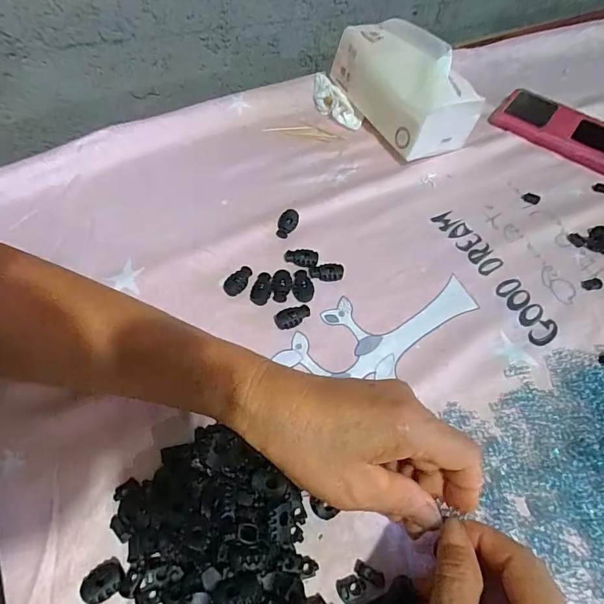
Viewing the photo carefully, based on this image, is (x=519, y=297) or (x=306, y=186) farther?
(x=306, y=186)

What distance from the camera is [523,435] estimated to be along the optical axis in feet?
1.009

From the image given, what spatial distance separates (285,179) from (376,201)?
9.7 cm

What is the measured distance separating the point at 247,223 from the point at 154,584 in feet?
0.950

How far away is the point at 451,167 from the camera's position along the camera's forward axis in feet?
1.528

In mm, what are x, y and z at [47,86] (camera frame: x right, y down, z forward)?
(-394, -334, 660)

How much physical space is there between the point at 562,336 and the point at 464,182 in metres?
0.191

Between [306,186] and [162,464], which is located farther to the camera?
[306,186]

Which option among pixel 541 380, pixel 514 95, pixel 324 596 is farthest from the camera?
pixel 514 95

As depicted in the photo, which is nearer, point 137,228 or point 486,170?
point 137,228

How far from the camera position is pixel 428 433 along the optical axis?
21.9 cm

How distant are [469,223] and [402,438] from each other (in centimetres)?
28.0

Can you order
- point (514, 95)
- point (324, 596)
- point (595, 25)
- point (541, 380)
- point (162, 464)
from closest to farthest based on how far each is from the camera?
point (324, 596)
point (162, 464)
point (541, 380)
point (514, 95)
point (595, 25)

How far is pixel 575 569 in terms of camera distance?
26.4 centimetres

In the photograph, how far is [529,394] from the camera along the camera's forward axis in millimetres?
326

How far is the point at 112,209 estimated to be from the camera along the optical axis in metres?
0.407

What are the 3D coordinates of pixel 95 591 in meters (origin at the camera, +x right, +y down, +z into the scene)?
(-0.115, 0.161, 0.238)

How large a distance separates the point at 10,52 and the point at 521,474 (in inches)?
31.78

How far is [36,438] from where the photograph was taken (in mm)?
286

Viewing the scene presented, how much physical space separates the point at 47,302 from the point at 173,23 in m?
0.606

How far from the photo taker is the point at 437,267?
0.394 m

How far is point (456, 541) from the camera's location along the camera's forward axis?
226 millimetres

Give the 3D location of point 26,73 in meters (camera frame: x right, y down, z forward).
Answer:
(-0.412, -0.343, 0.639)
